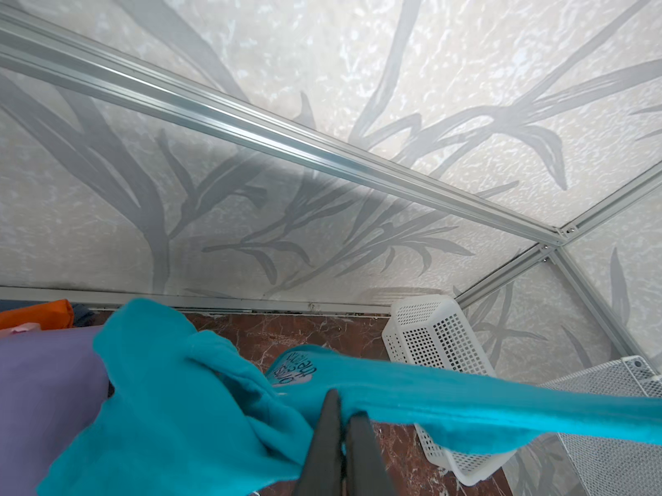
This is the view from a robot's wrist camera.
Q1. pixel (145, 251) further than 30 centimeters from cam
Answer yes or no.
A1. yes

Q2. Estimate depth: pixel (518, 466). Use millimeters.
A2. roughly 676 millimeters

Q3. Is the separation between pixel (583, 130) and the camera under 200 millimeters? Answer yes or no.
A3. no

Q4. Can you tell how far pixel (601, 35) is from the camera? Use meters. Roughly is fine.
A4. roughly 0.32 meters

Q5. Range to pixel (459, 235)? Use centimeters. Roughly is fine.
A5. roughly 61 centimeters

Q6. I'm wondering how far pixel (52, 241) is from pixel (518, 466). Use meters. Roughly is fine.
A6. roughly 1.05 meters

